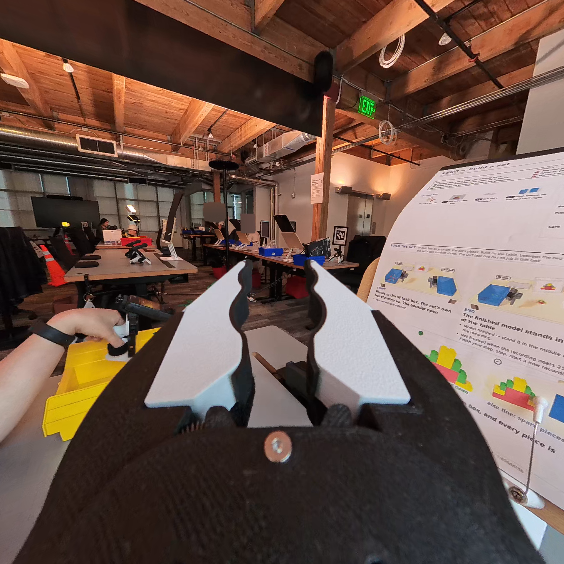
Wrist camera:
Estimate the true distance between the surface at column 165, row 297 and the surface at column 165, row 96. 3.831 metres
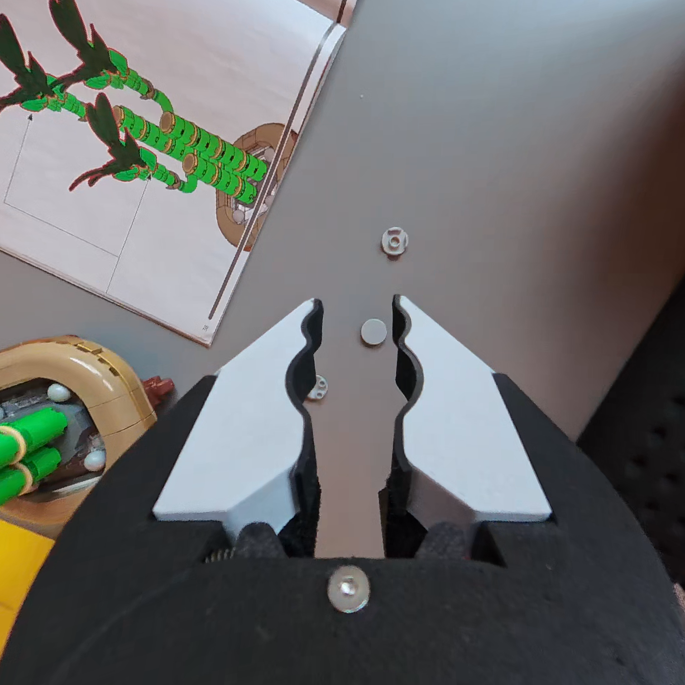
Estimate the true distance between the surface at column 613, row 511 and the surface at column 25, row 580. 0.319 metres
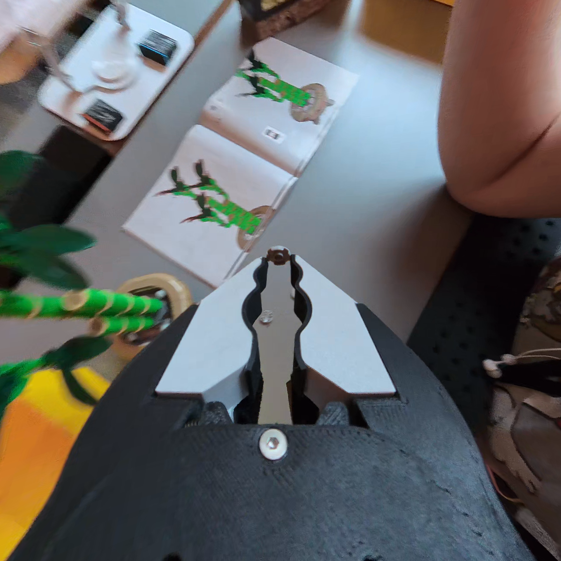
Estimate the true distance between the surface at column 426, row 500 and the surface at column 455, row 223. 0.372 metres
